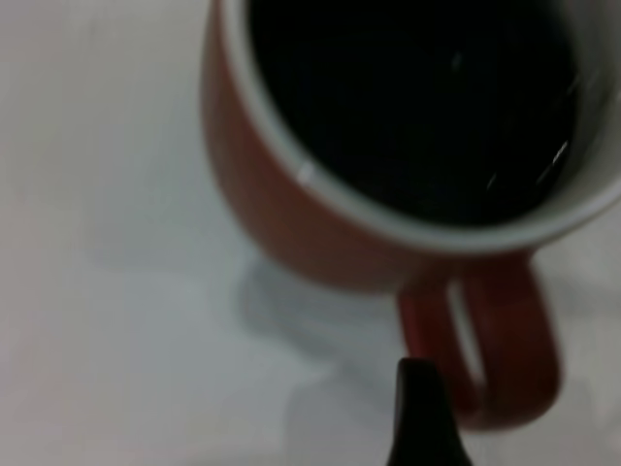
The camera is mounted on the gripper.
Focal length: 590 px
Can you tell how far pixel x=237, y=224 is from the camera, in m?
0.187 meters
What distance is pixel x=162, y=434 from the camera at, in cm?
18.1 centimeters
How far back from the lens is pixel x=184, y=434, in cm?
18.2 centimeters
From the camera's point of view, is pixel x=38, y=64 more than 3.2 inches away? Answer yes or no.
Yes
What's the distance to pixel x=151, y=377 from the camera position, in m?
0.181 meters
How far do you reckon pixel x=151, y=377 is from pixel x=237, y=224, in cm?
5.4 centimeters
